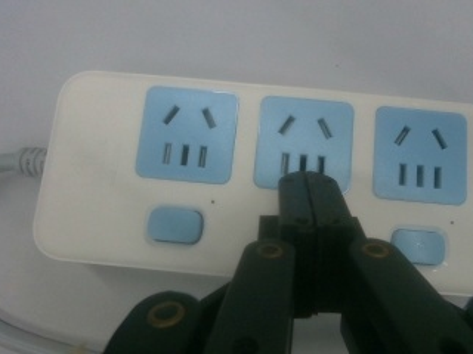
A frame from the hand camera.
Width across the blue button seen at (175,223), please.
=> 1.1 cm
Along whichever side is longest, how long is the blue button seen at (175,223)?
=> That's around 1.7 cm.
